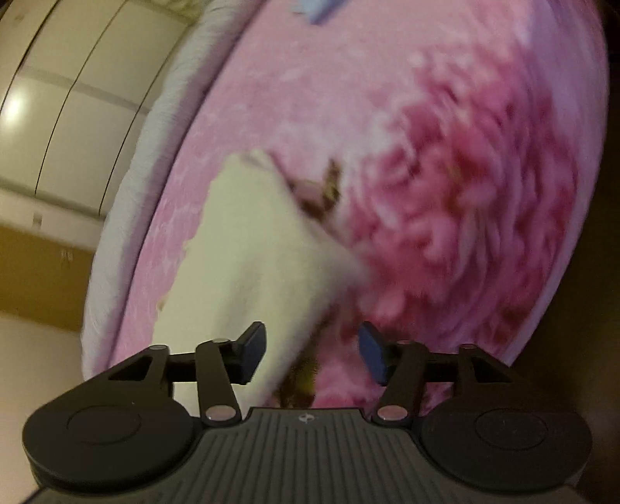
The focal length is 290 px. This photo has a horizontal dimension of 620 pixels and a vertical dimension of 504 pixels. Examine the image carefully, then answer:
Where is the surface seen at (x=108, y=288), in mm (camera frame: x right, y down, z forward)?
(-765, 90, 909)

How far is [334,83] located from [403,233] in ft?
0.691

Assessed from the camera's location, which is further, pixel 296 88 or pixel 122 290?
pixel 122 290

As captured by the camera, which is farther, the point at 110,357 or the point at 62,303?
the point at 62,303

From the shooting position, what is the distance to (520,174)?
15.2 cm

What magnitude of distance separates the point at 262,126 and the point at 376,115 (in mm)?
234

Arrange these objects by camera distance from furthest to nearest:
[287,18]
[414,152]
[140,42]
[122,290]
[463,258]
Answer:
[140,42], [122,290], [287,18], [414,152], [463,258]

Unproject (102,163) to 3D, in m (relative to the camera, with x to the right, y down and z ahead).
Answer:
(-1.446, -0.702, 1.548)

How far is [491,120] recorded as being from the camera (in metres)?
0.130

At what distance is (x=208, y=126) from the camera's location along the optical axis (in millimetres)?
635

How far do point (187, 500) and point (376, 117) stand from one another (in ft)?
0.797

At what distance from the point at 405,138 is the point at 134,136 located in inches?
82.39

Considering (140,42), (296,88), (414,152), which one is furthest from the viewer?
(140,42)

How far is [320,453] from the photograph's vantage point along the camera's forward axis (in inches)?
1.81

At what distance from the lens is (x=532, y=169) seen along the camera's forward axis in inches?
6.25

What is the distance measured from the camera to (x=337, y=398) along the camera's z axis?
17.3 centimetres

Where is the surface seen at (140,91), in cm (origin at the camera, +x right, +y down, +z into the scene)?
(-117.0, -119.2, 148.1)

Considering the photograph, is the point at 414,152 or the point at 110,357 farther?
the point at 110,357

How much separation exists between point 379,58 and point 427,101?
0.344 ft

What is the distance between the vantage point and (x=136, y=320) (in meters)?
0.751

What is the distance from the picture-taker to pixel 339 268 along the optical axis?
18.3cm

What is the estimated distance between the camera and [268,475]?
0.132 ft
